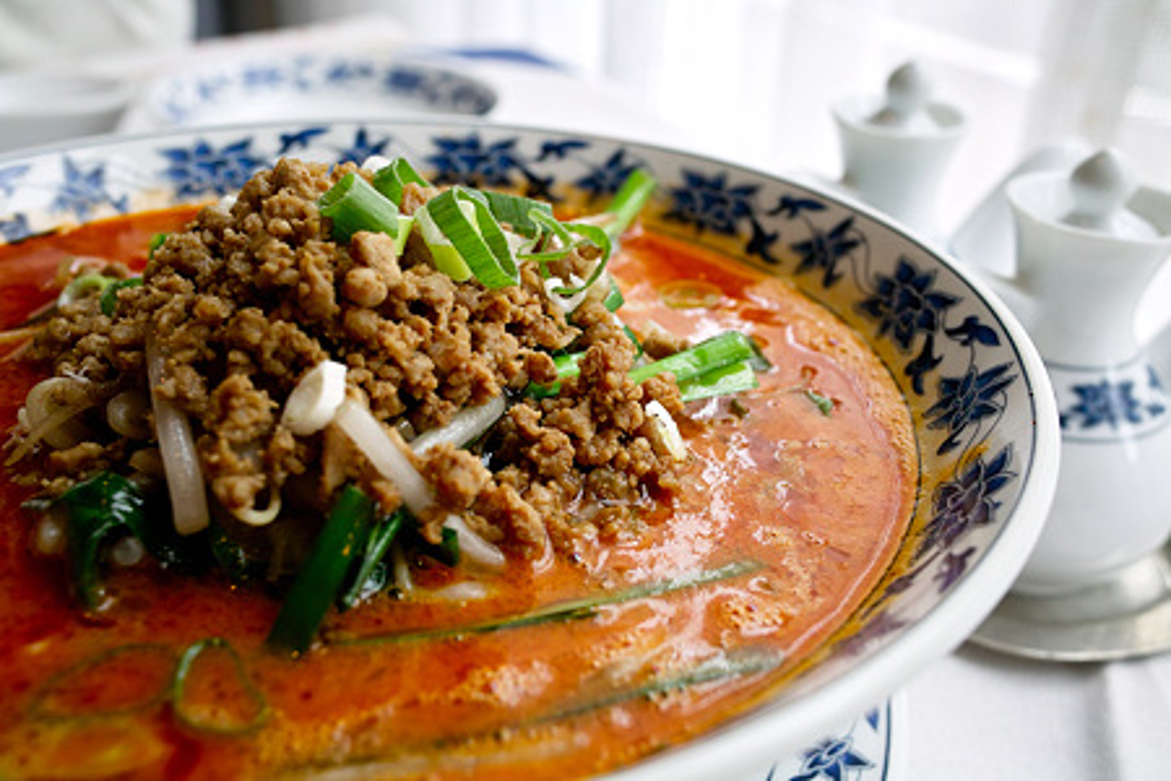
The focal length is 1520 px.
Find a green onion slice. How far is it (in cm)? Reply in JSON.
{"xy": [323, 571], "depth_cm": 27.3}
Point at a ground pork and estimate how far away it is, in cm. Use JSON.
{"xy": [394, 363], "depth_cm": 28.9}
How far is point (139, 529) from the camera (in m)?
0.283
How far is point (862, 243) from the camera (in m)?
0.372
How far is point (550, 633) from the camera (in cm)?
27.9
